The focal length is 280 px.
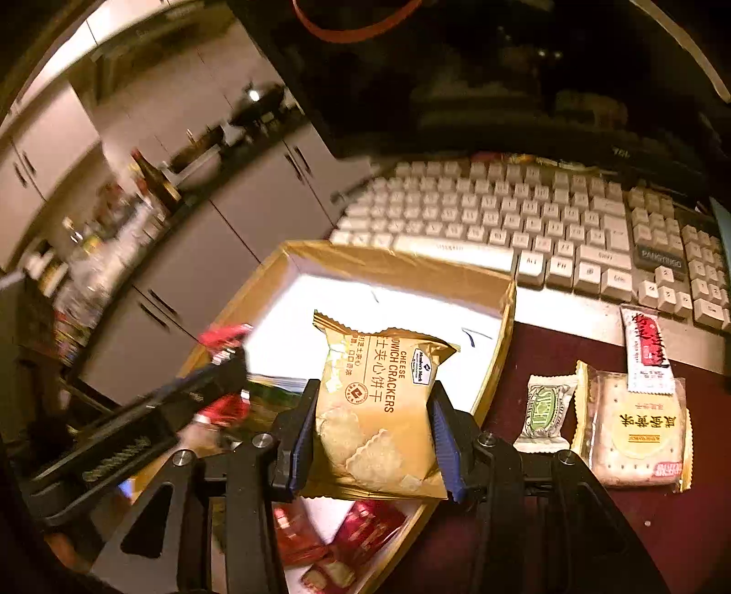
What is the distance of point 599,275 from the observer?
153 mm

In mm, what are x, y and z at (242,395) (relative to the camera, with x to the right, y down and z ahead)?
(-79, 49, 153)

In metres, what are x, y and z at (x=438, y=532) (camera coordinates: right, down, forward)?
(0.039, 0.126, 0.125)

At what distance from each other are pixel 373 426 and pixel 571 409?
0.407 ft

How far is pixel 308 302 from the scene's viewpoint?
0.27m

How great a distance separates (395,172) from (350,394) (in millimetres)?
269

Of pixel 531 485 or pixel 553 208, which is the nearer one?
pixel 531 485

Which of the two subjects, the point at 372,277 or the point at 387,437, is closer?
the point at 387,437

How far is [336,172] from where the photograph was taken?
1.16 metres

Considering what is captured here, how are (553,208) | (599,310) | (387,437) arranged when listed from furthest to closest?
(553,208)
(599,310)
(387,437)

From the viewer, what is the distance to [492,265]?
19.6cm

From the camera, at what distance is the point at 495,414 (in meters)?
0.16

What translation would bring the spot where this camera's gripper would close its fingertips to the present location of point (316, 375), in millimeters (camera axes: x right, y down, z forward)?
(-45, 12, 89)

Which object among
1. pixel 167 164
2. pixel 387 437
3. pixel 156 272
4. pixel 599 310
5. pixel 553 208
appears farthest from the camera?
pixel 167 164

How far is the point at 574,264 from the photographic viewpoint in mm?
171

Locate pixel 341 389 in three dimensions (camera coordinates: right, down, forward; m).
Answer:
(-0.011, 0.027, 0.100)

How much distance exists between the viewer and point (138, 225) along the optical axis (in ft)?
2.14

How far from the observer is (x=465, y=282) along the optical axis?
0.618ft

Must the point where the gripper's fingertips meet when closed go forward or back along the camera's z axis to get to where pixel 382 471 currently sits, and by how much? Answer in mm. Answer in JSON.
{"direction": "back", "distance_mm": 41}

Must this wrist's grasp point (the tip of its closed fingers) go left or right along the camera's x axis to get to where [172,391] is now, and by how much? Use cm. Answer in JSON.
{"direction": "left", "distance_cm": 9.7}

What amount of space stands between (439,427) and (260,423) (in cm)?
14.1

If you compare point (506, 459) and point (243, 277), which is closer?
point (506, 459)

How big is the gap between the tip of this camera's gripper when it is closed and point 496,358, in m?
0.07

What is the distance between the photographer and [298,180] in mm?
1025

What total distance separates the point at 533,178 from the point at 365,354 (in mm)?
232

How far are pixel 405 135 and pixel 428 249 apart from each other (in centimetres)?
16.0

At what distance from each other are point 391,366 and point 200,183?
39.88 inches
